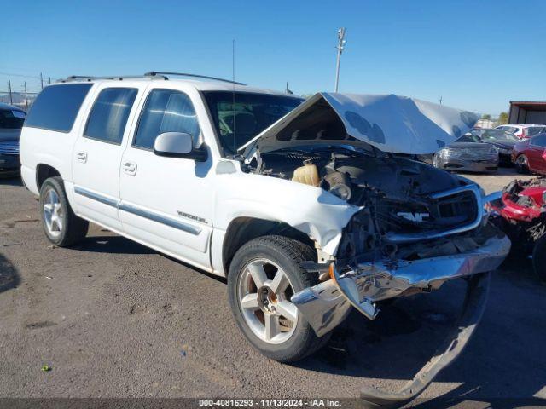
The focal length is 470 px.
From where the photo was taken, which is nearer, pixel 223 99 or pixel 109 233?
pixel 223 99

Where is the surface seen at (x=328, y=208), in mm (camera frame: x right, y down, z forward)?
(347, 24, 2912)

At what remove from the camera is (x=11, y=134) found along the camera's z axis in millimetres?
10977

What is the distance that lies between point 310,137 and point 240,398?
86.3 inches

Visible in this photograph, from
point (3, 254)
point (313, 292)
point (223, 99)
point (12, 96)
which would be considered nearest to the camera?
point (313, 292)

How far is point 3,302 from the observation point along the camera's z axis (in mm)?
4258

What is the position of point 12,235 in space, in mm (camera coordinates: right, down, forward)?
(-3482, 416, 6270)

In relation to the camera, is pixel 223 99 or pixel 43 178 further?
pixel 43 178

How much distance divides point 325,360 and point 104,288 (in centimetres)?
237

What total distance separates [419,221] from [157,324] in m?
2.29

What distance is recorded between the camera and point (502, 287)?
512 cm

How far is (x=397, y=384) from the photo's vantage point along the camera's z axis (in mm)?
3254

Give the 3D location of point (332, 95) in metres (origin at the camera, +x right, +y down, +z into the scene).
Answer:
(0.41, -0.76, 3.28)

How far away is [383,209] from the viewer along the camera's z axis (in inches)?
136

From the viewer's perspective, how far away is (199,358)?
3.45 metres

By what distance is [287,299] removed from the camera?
3.37 m

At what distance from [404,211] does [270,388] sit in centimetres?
162

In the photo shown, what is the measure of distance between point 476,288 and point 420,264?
0.82 meters

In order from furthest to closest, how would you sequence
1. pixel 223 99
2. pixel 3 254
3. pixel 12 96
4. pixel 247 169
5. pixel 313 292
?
pixel 12 96 → pixel 3 254 → pixel 223 99 → pixel 247 169 → pixel 313 292

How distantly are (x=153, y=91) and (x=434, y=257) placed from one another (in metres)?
2.98

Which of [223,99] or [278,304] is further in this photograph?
[223,99]

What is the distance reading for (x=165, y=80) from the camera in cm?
459

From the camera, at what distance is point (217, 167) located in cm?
368
